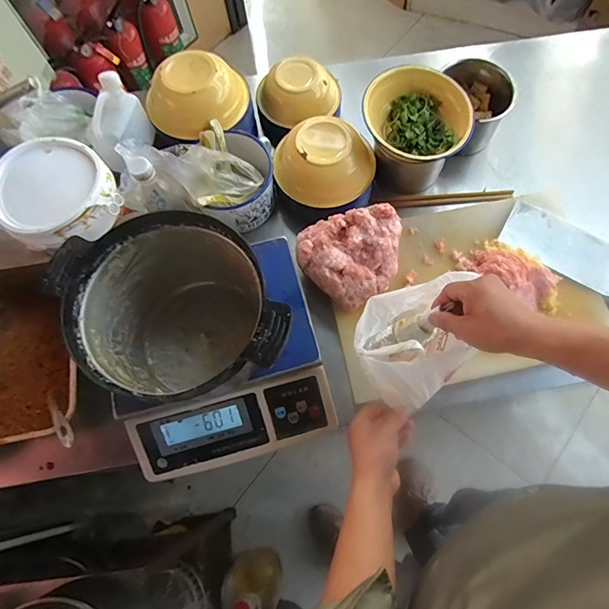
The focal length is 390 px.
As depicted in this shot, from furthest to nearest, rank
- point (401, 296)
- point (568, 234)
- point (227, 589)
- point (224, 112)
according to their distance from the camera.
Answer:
point (227, 589) → point (224, 112) → point (568, 234) → point (401, 296)

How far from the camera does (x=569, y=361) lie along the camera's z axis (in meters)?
0.385

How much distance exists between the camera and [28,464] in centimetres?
65.5

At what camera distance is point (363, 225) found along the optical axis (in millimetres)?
656

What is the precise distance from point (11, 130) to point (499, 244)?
90.8 cm

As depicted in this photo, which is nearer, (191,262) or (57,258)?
(57,258)

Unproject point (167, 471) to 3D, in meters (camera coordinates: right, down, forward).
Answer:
(-0.208, 0.257, 0.603)

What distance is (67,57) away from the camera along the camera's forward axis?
1.542 meters

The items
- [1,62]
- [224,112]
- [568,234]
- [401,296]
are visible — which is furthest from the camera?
[1,62]

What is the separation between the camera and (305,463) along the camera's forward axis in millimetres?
1294

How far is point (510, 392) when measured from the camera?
64.1 centimetres

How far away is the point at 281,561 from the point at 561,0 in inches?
102.65

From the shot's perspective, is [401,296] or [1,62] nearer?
[401,296]

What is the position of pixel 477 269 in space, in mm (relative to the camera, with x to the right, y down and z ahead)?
(311, -62, 691)

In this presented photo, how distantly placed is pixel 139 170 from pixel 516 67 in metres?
0.862

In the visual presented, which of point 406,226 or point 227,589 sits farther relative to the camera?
point 227,589

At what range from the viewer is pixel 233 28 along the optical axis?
208.0 centimetres

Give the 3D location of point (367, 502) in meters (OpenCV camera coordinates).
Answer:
(0.073, 0.227, 0.434)

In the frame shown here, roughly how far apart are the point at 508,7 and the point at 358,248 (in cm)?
214.1

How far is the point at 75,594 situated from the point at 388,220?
735 millimetres

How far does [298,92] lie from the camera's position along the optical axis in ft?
2.660

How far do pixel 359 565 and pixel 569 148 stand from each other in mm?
876

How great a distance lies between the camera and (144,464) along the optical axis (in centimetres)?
59.4
